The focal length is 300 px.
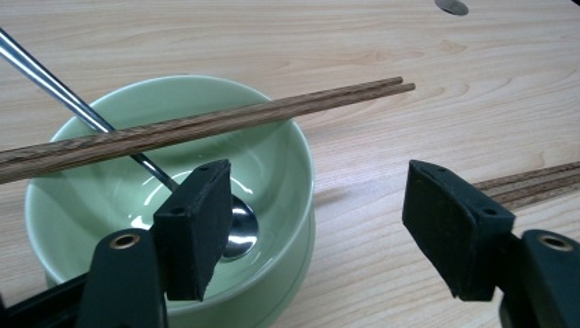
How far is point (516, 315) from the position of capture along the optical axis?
0.200 feet

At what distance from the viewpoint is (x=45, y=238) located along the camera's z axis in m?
0.112

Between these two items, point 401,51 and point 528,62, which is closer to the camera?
point 401,51

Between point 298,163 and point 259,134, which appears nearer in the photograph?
point 298,163

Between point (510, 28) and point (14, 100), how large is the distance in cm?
56.1

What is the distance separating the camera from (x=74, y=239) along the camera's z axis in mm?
129

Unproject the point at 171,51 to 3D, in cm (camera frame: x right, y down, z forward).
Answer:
(-11.2, -10.7, 28.0)

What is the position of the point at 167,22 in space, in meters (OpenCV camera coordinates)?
(-0.126, -0.146, 0.303)

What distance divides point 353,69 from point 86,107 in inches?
9.49

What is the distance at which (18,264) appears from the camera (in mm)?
164

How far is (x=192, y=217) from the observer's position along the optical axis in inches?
2.69

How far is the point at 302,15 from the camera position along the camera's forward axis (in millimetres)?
346

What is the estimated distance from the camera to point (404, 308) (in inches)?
7.14

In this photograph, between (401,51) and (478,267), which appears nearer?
(478,267)

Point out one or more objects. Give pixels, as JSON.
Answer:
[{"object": "green bowl", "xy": [82, 170]}, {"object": "spoon", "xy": [235, 228]}]

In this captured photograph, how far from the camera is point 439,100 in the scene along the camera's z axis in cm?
29.6

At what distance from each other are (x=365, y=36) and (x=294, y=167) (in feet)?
0.828

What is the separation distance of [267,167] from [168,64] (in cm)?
15.9
